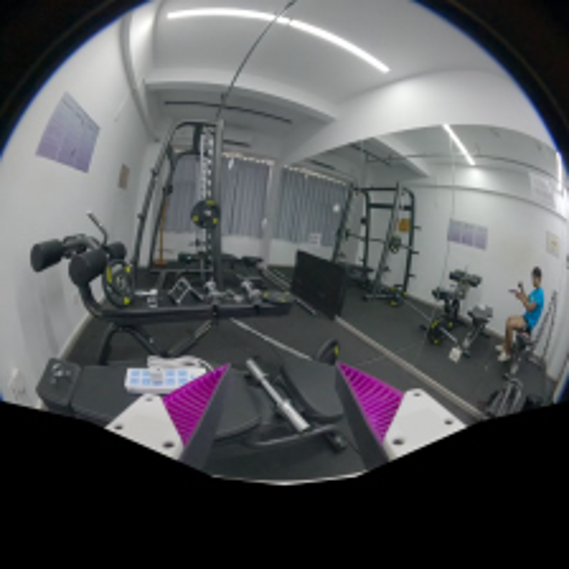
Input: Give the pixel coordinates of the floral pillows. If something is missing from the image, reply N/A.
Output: N/A
